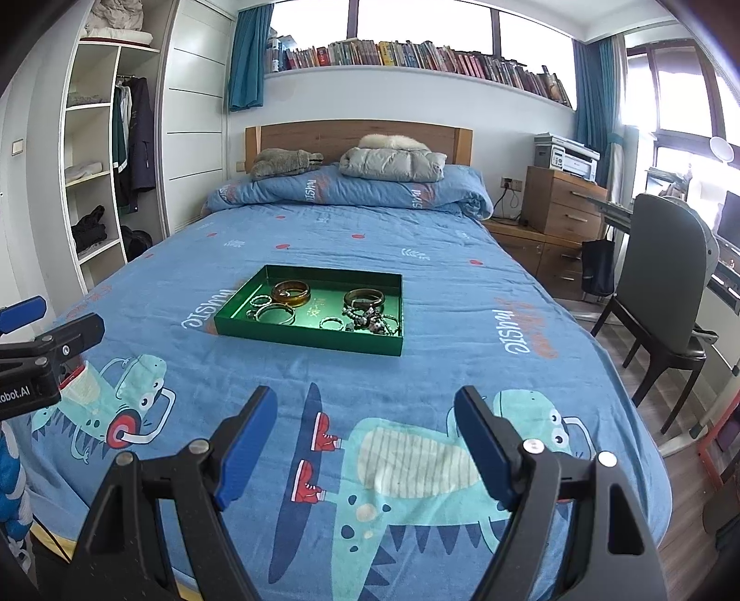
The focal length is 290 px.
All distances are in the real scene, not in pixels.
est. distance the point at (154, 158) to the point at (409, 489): 1842 millimetres
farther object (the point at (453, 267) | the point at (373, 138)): The point at (373, 138)
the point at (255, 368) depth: 367 millimetres
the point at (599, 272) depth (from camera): 1243 millimetres
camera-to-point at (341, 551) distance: 183 millimetres
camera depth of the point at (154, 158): 1103 millimetres
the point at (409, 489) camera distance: 237 millimetres
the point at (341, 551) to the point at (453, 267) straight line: 684 millimetres
